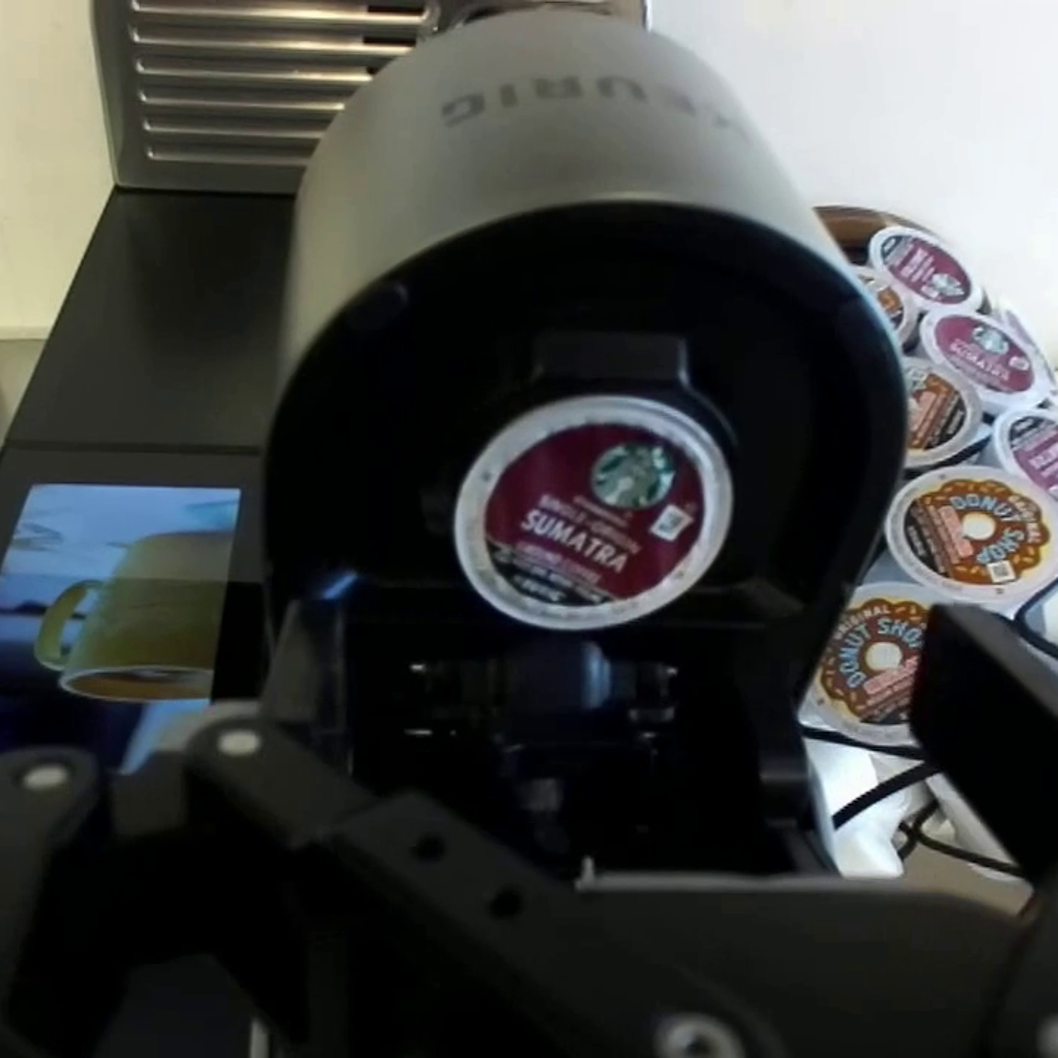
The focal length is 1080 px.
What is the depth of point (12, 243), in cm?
47.5
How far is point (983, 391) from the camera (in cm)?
38.5
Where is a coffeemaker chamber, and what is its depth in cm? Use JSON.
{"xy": [401, 428], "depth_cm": 19.5}
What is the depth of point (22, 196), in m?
0.461
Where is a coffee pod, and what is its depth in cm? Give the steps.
Location: (592, 513)
Edges: (451, 511), (731, 511)
Apparent size = 731 - 451 = 280 px
True size: about 5.1 cm
Depth = focal length * true size / apparent size = 1080 * 5.1 / 280 = 19.7 cm
